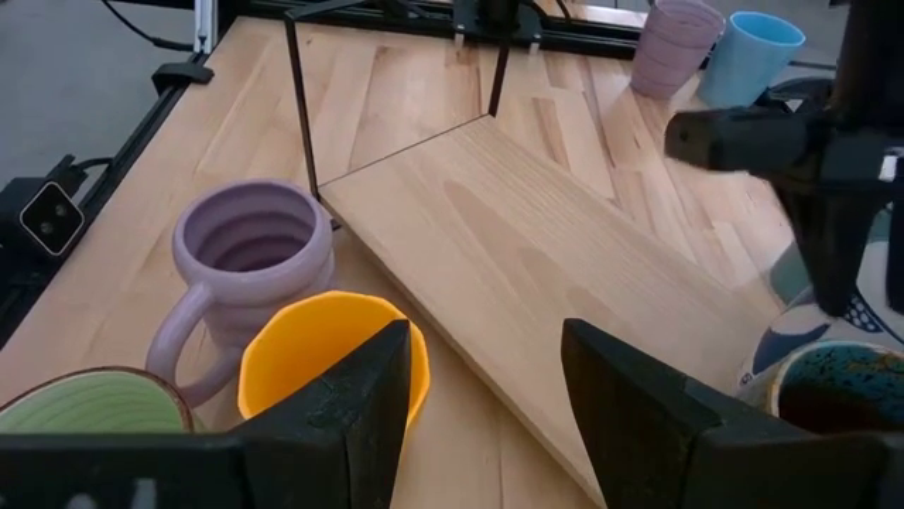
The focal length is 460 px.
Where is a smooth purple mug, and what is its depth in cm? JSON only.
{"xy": [252, 235], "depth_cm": 29.7}
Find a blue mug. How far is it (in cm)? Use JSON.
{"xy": [757, 47], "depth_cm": 56.1}
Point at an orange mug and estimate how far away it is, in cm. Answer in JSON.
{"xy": [321, 325], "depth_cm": 25.4}
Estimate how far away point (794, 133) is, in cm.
19.1
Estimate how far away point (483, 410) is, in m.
0.311
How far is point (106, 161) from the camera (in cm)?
41.3
